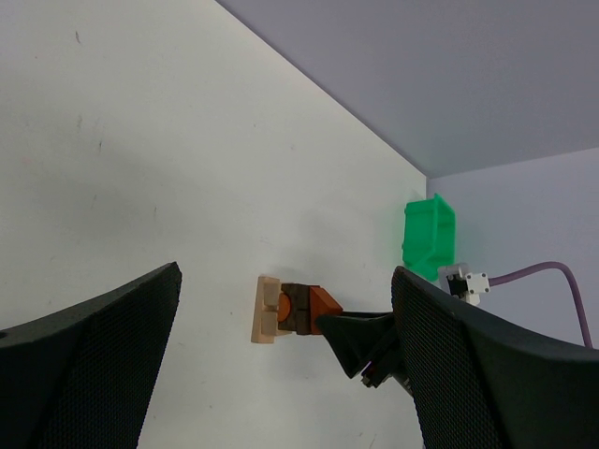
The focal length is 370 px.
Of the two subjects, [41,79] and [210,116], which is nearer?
[41,79]

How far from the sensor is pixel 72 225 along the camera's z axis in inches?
13.70

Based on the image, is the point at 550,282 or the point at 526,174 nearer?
the point at 550,282

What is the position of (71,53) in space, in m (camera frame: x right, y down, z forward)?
(-0.226, -0.173, 0.361)

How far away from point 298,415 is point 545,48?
0.666 metres

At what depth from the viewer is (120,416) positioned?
0.330 feet

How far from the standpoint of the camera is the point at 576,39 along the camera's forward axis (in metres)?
0.524

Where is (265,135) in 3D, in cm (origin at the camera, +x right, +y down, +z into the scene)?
(-5.0, -13.8, 55.2)

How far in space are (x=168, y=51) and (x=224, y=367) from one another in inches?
15.60

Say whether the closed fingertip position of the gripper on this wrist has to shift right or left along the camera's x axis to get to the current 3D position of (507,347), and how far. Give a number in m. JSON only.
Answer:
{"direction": "right", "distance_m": 0.045}

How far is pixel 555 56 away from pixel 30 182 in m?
0.715

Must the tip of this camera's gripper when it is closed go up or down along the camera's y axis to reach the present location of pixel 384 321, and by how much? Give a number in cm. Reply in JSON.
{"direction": "down", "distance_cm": 7.9}

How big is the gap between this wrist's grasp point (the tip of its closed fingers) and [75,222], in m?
0.290

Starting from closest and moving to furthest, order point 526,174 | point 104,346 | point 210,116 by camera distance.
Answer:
point 104,346 → point 210,116 → point 526,174

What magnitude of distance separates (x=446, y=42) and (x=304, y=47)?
0.218m

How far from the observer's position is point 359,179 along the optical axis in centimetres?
74.0

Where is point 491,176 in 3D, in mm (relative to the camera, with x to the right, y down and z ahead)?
(495, -129, 930)

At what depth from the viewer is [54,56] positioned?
35.0 centimetres

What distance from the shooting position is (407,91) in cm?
67.0

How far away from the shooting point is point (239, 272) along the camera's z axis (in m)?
0.491

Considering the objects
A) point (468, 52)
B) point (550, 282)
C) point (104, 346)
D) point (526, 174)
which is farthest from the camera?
point (526, 174)

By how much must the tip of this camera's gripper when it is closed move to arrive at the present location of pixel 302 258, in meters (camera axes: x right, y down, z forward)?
(0.013, 0.033, 0.441)

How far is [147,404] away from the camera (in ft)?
0.393

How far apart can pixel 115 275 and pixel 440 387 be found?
1.171ft

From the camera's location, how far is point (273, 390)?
1.696 feet

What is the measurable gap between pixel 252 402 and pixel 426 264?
0.535 m

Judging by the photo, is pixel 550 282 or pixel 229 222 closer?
pixel 229 222
